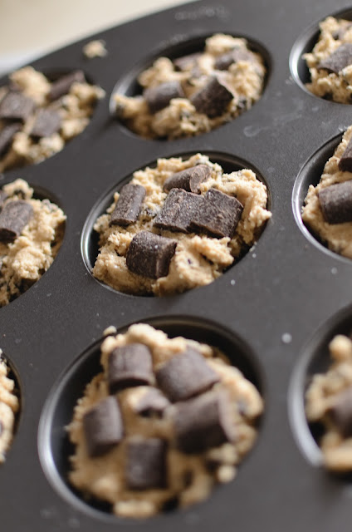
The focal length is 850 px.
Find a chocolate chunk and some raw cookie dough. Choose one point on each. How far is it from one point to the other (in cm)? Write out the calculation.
Chocolate chunk: pixel (203, 422), depth ≈ 24.8 cm
Raw cookie dough: pixel (162, 426), depth ≈ 25.8 cm
Difference across the image ≈ 1.3 cm
Depth difference = 25.8 - 24.8 = 1.0 cm
Distance = √(difference across the image² + depth difference²) = √(1.3² + 1.0²) = 1.6 cm
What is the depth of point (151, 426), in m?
0.261
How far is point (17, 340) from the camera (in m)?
0.306
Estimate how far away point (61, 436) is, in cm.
28.1
